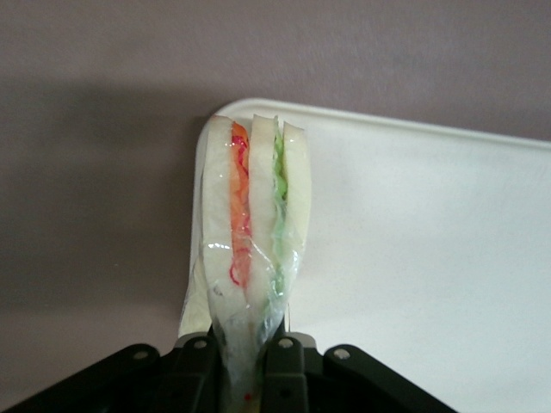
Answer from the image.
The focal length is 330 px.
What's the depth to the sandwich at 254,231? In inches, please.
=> about 5.2 inches
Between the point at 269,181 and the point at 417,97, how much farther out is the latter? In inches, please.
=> about 2.7 inches
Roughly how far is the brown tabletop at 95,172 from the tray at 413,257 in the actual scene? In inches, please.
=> about 8.8 inches
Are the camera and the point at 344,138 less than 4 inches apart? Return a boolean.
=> false
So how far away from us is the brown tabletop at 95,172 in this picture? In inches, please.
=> about 8.0 inches
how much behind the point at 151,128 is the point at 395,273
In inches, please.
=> about 2.0 inches
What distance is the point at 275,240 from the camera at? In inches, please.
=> about 5.2 inches
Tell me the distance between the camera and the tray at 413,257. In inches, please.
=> about 9.7 inches
